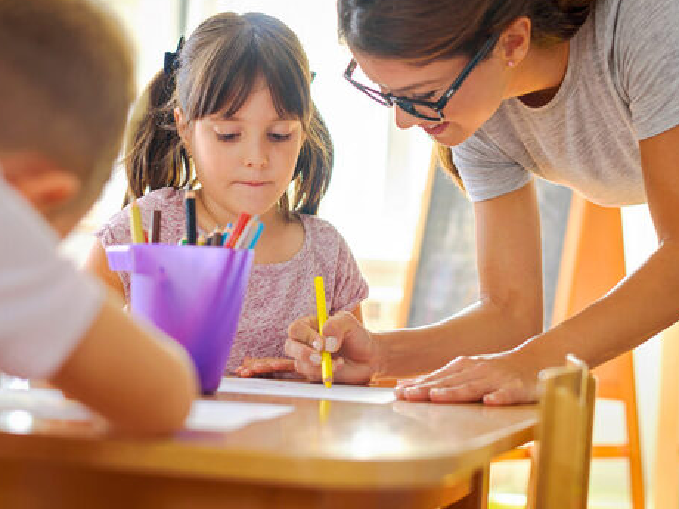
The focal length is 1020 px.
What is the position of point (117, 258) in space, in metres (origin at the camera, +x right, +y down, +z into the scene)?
(-0.21, 0.00, 0.94)

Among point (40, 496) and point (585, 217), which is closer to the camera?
point (40, 496)

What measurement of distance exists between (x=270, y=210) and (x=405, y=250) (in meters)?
1.86

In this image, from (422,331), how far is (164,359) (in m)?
0.75

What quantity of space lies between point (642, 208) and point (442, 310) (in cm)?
78

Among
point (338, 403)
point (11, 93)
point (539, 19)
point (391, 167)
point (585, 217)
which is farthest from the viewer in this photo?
point (391, 167)

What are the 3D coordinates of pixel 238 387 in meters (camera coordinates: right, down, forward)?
(-0.10, 0.13, 1.03)

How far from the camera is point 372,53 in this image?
1151mm

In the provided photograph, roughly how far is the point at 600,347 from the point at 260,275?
494 mm

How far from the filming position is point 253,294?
1.37 metres

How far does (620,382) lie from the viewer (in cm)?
237

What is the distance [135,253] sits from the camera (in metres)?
0.90

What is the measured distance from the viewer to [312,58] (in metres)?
3.29

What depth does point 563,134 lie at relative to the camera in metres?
1.33

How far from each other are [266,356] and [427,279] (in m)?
1.37

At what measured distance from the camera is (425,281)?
268cm

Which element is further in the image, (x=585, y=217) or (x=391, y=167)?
(x=391, y=167)

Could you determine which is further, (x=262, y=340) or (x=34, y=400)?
(x=262, y=340)

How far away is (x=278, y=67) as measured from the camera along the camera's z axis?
4.46 ft

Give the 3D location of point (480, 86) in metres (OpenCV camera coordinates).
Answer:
(0.16, -0.20, 1.18)

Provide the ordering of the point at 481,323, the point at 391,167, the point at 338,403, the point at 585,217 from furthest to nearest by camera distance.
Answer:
the point at 391,167
the point at 585,217
the point at 481,323
the point at 338,403

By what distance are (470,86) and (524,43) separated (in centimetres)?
9

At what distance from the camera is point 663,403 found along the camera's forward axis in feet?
8.22
